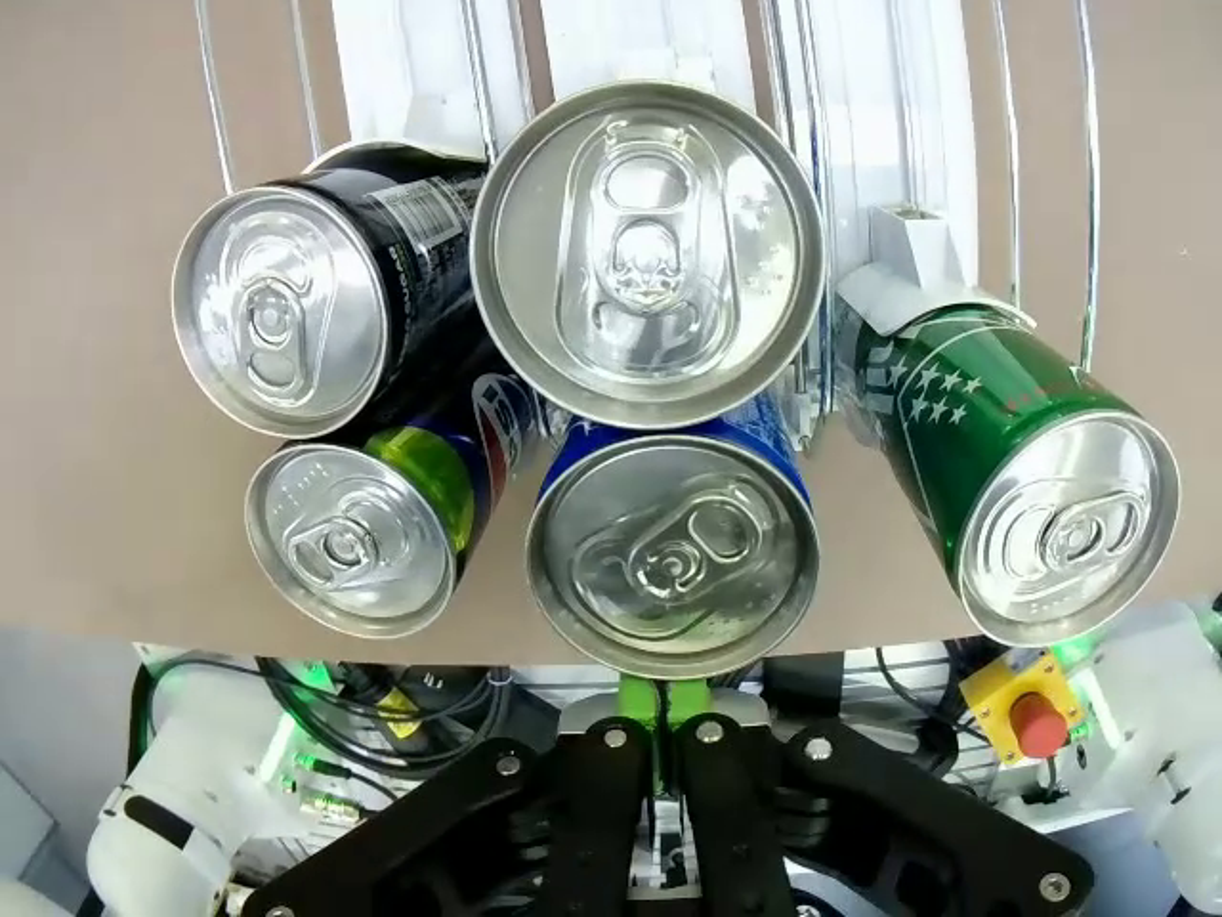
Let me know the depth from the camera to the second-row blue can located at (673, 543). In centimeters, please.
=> 11.8 centimeters
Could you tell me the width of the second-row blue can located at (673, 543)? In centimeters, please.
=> 5.0 centimeters
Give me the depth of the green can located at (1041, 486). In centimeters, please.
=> 10.4 centimeters
